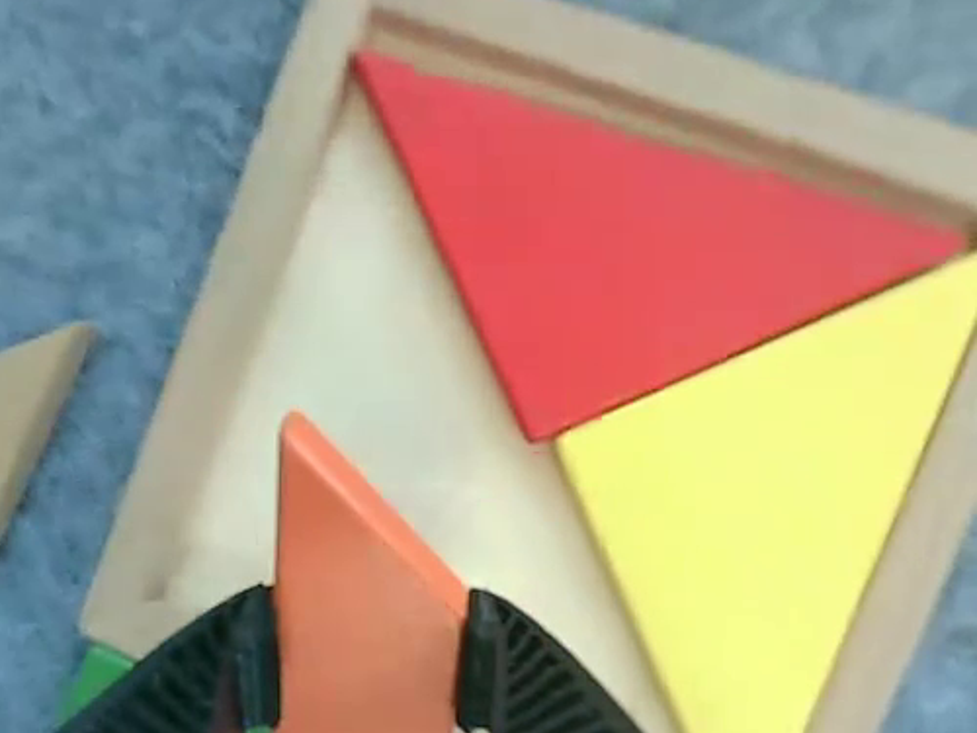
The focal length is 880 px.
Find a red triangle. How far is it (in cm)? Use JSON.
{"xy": [618, 260], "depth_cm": 13.2}
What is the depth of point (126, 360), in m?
0.155
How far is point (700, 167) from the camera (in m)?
0.130
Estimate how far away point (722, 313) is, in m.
0.129
